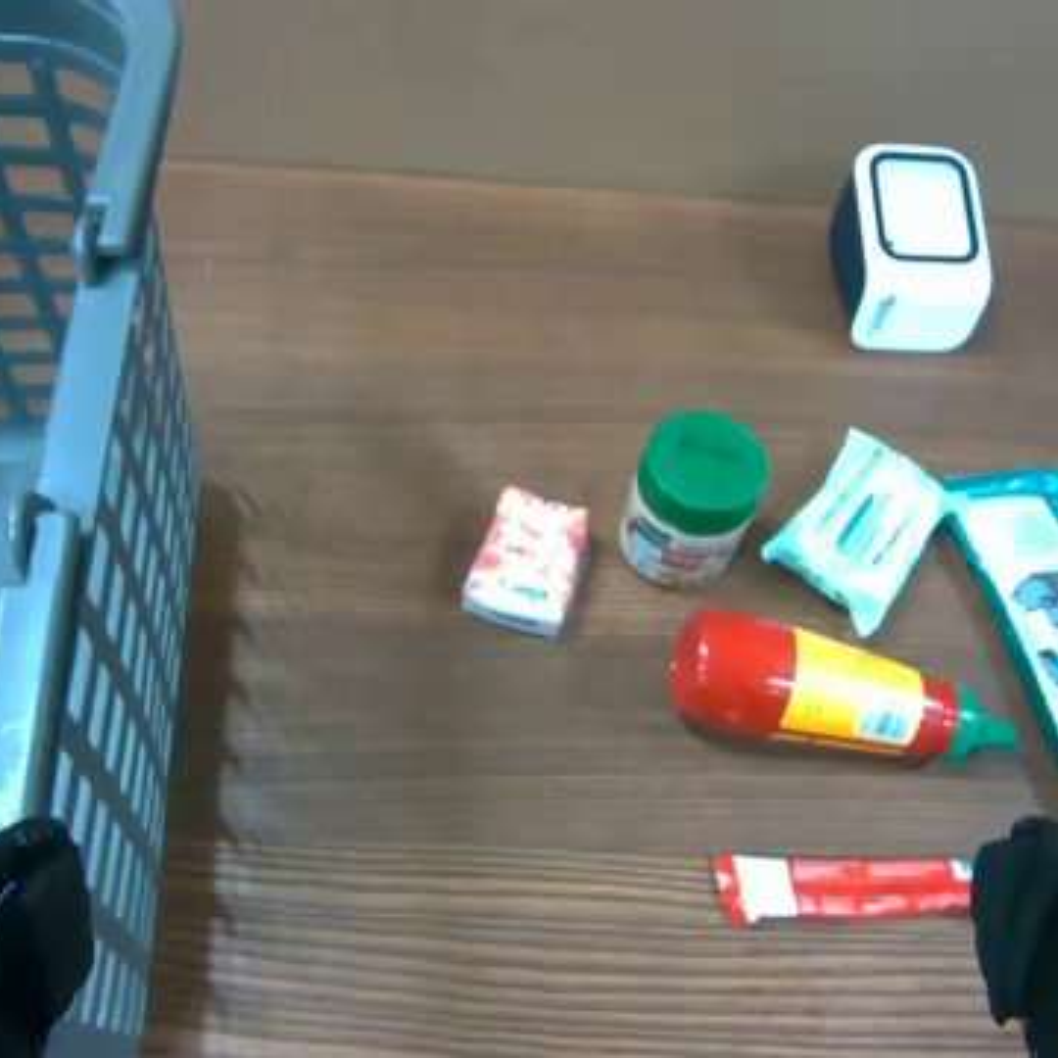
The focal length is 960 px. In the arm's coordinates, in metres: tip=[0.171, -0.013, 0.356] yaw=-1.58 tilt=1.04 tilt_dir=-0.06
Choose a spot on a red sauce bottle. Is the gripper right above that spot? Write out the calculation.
Red sauce bottle: pixel (774, 686)
Going straight down, the gripper lands: below the image
Offset right in the image: about 0.139 m
Offset up in the image: about 0.164 m
Image right, in the arm's axes = (cos(yaw), sin(yaw)) = (cos(-1.58), sin(-1.58)) = (-0.009, -1.000)
Image up, in the arm's axes = (-sin(yaw), cos(yaw)) = (1.000, -0.009)
Move = offset right * image right + offset up * image up = 0.139 * (-0.009, -1.000) + 0.164 * (1.000, -0.009) = (0.163, -0.140) m
Target = tip + move = (0.171, -0.013) + (0.163, -0.140) = (0.334, -0.153) m
Length of the move = sqrt(0.163^2 + (-0.140)^2) = 0.215 m
Lined up (within 0.02 m)? 0.215 >= 0.02, so no
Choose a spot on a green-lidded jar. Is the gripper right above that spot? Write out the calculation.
Green-lidded jar: pixel (703, 471)
Going straight down, the gripper lands: below the image
Offset right in the image: about 0.109 m
Offset up in the image: about 0.271 m
Image right, in the arm's axes = (cos(yaw), sin(yaw)) = (cos(-1.58), sin(-1.58)) = (-0.009, -1.000)
Image up, in the arm's axes = (-sin(yaw), cos(yaw)) = (1.000, -0.009)
Move = offset right * image right + offset up * image up = 0.109 * (-0.009, -1.000) + 0.271 * (1.000, -0.009) = (0.270, -0.111) m
Target = tip + move = (0.171, -0.013) + (0.270, -0.111) = (0.441, -0.124) m
Length of the move = sqrt(0.270^2 + (-0.111)^2) = 0.292 m
Lined up (within 0.02 m)? 0.292 >= 0.02, so no
